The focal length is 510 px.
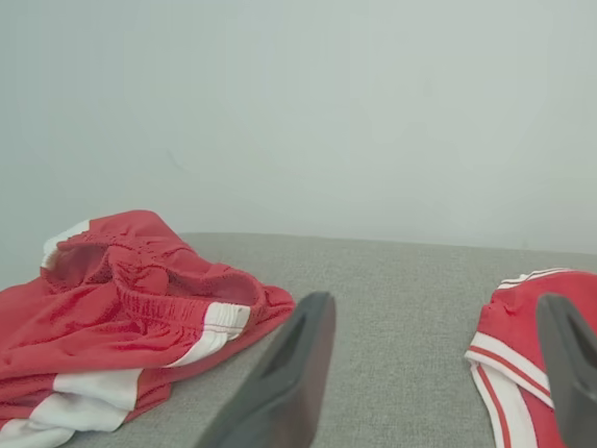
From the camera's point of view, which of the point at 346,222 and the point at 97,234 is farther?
the point at 346,222

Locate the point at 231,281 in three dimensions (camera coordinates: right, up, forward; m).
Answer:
(-0.044, -0.040, 0.355)

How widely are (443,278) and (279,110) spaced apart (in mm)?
340

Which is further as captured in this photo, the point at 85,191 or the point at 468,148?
the point at 85,191

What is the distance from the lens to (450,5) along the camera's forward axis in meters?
0.569

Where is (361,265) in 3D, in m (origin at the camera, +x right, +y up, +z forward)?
(0.053, -0.035, 0.432)

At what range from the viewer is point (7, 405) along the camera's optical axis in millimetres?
282

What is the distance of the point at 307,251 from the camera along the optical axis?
477 mm

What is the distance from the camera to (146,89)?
684 millimetres

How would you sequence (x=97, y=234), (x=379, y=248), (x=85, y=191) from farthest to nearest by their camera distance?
1. (x=85, y=191)
2. (x=379, y=248)
3. (x=97, y=234)

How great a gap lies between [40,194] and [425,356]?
2.085 feet

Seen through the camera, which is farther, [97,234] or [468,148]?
[468,148]

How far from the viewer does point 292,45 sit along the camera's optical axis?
626 millimetres

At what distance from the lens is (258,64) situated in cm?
64.2

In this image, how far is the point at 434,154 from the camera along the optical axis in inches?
24.47

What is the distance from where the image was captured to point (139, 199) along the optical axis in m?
0.734

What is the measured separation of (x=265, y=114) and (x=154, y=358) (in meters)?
0.429

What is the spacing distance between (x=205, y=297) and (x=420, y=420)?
171mm

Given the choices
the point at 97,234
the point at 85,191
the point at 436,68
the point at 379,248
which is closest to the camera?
the point at 97,234

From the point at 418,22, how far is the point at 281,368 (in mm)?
573

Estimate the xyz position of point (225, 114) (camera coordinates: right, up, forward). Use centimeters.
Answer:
(-8.4, 13.1, 67.0)

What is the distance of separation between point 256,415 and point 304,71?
0.591 meters

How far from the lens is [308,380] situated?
3.37 inches
